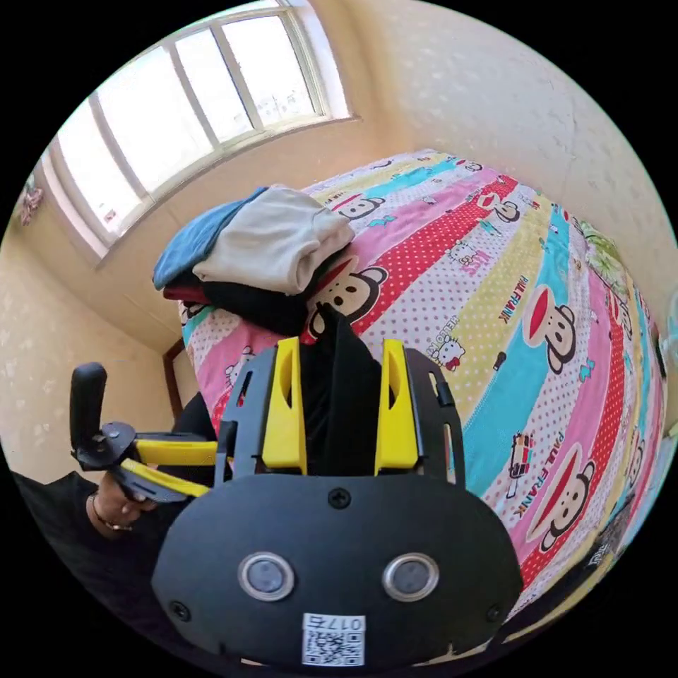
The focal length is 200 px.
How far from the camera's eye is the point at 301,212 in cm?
37.0

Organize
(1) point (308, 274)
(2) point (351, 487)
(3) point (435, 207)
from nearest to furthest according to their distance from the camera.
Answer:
(2) point (351, 487), (1) point (308, 274), (3) point (435, 207)

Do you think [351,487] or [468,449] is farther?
[468,449]

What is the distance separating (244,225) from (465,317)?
0.493 meters

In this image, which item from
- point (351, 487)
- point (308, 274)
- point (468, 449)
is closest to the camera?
point (351, 487)

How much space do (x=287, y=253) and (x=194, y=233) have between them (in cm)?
33.1

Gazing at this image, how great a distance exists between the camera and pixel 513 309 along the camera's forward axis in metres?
0.328

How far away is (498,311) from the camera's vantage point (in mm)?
333

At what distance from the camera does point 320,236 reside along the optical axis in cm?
34.6

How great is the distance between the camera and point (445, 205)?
21.29 inches

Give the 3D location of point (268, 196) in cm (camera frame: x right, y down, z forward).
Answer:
(-17.4, -37.6, 39.4)

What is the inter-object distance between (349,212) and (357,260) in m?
0.284

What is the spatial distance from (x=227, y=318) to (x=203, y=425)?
0.861 feet

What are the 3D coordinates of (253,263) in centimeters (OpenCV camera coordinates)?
(-16.0, -15.8, 33.7)

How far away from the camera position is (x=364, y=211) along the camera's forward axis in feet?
1.882

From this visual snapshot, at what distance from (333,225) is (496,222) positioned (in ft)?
1.959

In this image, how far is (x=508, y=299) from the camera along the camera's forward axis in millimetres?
339

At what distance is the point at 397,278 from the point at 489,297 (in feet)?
0.696

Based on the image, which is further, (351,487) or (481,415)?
(481,415)

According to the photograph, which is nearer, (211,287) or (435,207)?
(211,287)

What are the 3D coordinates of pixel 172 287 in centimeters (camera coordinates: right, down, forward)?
(-45.2, -16.1, 41.3)

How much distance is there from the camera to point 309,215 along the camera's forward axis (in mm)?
369

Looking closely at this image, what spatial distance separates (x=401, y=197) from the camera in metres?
0.592
